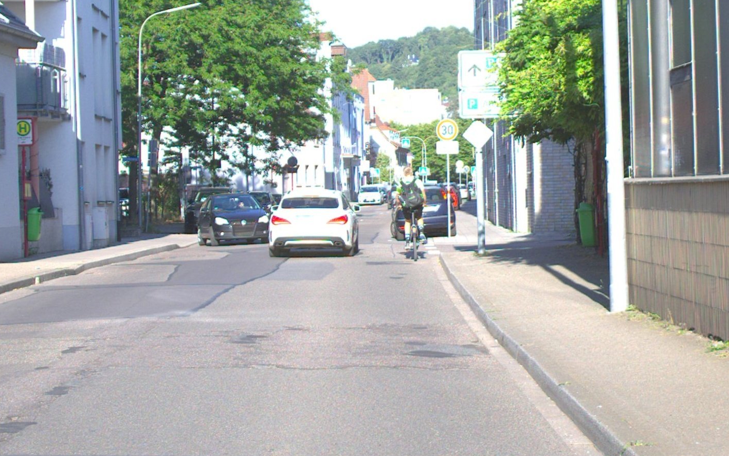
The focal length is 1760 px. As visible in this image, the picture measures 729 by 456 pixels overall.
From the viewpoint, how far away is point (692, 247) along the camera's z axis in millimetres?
15715

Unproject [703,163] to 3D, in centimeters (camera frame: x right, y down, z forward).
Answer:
(300, -57, 1560)

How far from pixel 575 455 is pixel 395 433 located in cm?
133

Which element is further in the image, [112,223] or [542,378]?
[112,223]

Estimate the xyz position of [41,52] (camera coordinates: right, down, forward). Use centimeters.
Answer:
(-753, -405, 4098)

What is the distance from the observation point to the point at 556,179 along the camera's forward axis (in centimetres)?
4613

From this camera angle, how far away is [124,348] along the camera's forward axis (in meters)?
17.1

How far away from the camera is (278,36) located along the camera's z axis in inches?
2812

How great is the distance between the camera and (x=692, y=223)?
15.7m

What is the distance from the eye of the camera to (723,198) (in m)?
14.5

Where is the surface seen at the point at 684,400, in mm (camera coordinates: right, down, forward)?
(2096, 1124, 11583)

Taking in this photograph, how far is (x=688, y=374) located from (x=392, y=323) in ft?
23.7

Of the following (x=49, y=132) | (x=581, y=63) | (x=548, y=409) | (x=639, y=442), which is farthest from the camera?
(x=49, y=132)

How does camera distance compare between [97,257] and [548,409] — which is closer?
[548,409]

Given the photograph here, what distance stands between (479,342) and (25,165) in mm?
21321

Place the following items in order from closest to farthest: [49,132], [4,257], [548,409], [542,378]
[548,409], [542,378], [4,257], [49,132]

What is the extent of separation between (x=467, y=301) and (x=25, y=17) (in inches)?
697

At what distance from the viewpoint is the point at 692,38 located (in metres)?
16.2

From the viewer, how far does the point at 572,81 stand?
888 inches

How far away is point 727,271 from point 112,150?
35622 millimetres

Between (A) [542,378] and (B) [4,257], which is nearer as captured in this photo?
(A) [542,378]

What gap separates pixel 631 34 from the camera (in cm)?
2200

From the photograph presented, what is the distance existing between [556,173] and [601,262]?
18265 millimetres
